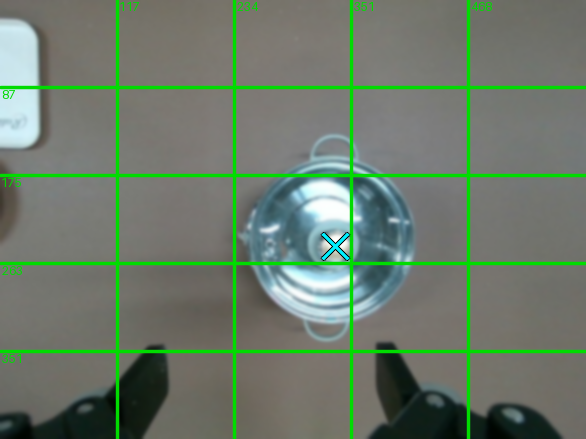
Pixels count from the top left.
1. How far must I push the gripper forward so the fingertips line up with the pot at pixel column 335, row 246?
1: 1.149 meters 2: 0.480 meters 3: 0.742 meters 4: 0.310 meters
4
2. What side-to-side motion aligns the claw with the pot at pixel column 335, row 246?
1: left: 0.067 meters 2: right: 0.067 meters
2
